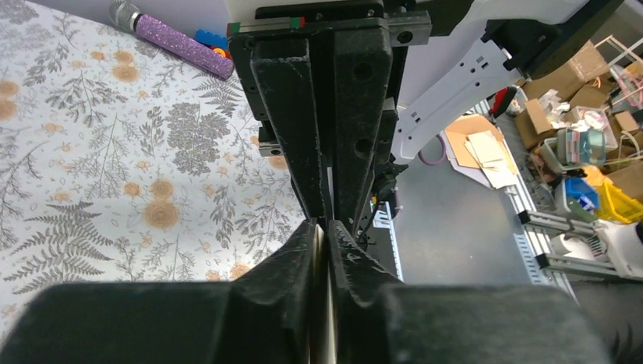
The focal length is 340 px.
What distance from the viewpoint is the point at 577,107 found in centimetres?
260.0

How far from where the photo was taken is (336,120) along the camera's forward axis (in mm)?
137

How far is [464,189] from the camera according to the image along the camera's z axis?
2.563 feet

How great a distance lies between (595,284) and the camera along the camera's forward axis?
799mm

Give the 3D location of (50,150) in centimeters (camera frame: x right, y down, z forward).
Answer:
(-37.5, -4.3, 46.3)

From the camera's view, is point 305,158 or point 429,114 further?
point 429,114

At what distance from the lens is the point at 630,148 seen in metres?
2.775

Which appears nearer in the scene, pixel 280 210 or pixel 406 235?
pixel 280 210

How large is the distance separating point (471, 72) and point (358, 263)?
0.414 m

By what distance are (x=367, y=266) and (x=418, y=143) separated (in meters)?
0.436

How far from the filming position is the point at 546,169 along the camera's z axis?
8.310ft

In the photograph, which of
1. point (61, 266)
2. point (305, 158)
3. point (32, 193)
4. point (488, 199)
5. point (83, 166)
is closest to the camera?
point (305, 158)

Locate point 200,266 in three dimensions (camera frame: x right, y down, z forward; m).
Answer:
(-0.165, 0.116, 0.458)

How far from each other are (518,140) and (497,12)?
2.924 m

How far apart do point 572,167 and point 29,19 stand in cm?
298.7

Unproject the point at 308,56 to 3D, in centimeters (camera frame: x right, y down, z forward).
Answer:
(-0.5, -4.4, 11.9)

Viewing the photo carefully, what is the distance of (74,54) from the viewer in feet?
1.844

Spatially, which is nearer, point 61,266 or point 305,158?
point 305,158

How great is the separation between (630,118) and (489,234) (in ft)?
10.158

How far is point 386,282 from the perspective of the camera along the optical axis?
0.255 feet

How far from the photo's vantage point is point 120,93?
55.6 centimetres

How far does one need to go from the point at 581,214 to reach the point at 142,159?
2.837 metres

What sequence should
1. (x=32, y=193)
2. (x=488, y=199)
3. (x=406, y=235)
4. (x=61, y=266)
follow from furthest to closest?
(x=488, y=199)
(x=406, y=235)
(x=32, y=193)
(x=61, y=266)
